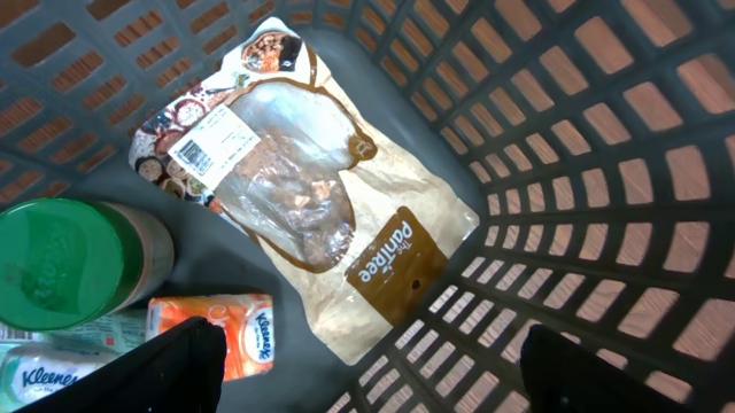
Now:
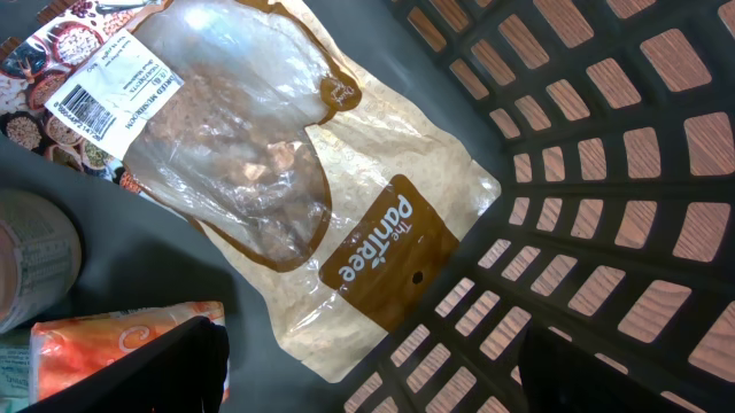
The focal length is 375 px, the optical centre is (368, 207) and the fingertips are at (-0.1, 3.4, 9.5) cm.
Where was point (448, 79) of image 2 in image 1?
[439, 140]
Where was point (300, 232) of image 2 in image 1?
[332, 244]
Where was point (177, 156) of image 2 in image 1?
[252, 188]
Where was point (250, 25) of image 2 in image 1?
[302, 101]
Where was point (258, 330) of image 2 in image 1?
[296, 319]
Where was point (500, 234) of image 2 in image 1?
[478, 253]
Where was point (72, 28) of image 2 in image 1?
[189, 102]
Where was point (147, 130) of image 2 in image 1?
[234, 170]
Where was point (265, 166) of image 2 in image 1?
[309, 197]
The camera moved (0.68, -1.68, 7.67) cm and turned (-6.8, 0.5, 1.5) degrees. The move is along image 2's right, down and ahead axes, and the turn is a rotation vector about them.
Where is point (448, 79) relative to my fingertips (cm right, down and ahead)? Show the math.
Match in image 1: (439, 140)
Lens distortion: small, but the parallax is too slight for a reliable depth
Depth ≈ 21.7 cm
Right of the camera = (x - centre x) · depth / focal length = (448 - 368) · 21.7 / 375 = 4.6 cm
Down from the camera = (y - centre y) · depth / focal length = (79 - 207) · 21.7 / 375 = -7.4 cm
Offset = (right, down, depth) - fingertips = (4.6, -7.4, 21.7) - (-0.1, 3.4, 9.5) = (4.7, -10.8, 12.2) cm
Between the fingers? no
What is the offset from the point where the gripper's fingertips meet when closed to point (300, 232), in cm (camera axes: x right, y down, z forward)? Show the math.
Match in image 1: (332, 244)
Lens distortion: small
Without the rotation = (332, 244) rotated by (6.8, -0.5, -1.5) degrees = (329, 200)
Parallax in y = 200 - 232 = -32 px
Pixels from centre = 200 - 207 = -7 px
Depth = (focal length · move down - pixels from centre · move ahead) / parallax = (375 · (-1.68) - (-7) · 7.67) / (-32) = (-630 - (-53.69)) / (-32) = -576.31 / (-32) = 18.0 cm
Right of the camera = (x - centre x) · depth / focal length = (300 - 368) · 18.0 / 375 = -3.3 cm
Down from the camera = (y - centre y) · depth / focal length = (232 - 207) · 18.0 / 375 = 1.2 cm
Offset = (right, down, depth) - fingertips = (-3.3, 1.2, 18.0) - (-0.1, 3.4, 9.5) = (-3.2, -2.2, 8.5) cm
Between the fingers? no
